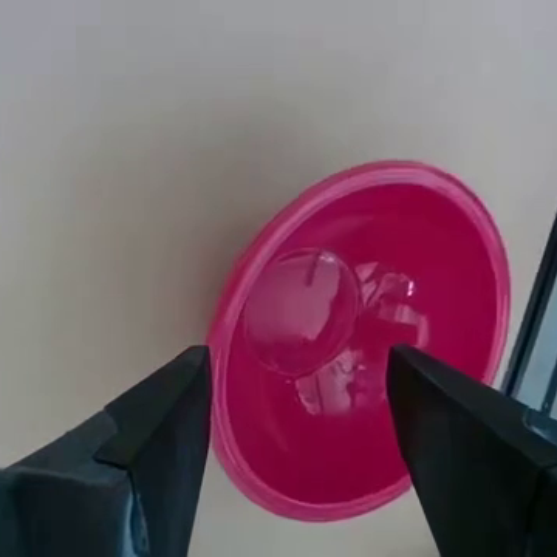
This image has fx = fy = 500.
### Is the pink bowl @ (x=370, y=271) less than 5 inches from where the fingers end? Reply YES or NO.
YES

